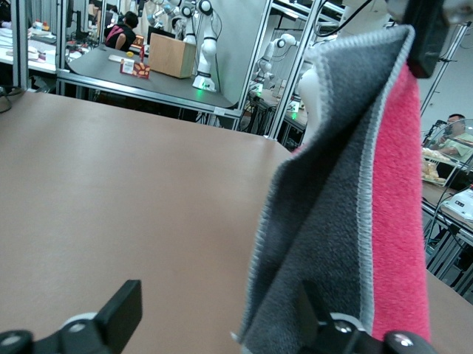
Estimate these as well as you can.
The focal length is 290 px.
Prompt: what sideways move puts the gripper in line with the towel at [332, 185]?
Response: right 5 cm

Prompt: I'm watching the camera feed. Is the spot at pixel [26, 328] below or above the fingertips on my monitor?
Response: below

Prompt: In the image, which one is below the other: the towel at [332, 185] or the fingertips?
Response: the fingertips

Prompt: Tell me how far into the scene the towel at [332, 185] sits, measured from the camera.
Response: 13 cm

